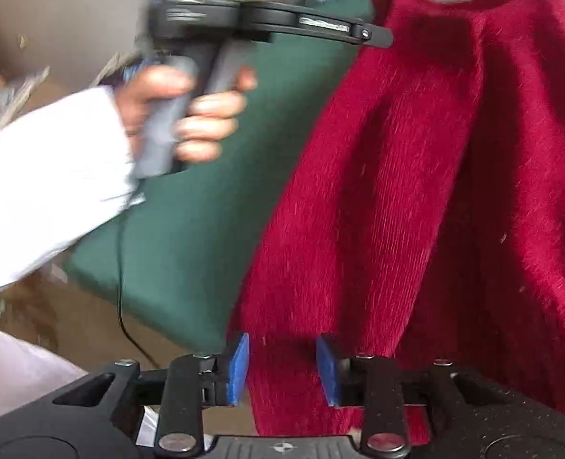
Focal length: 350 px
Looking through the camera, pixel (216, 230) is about 31.6 centimeters away.
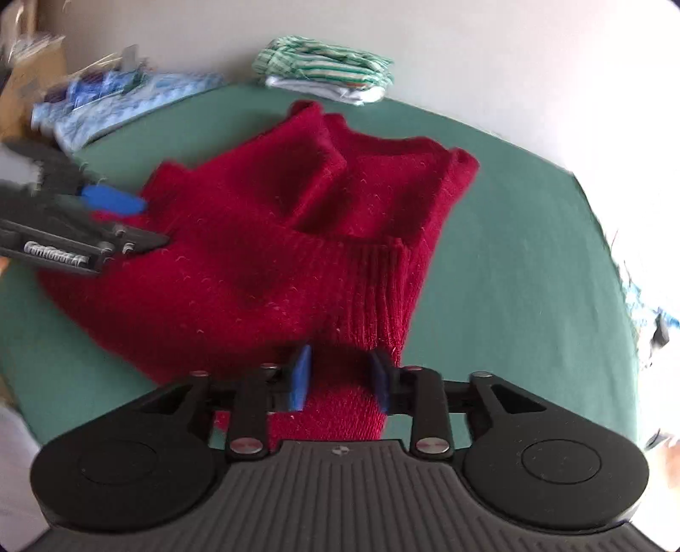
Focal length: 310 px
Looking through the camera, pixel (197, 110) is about 48.7 centimeters away.
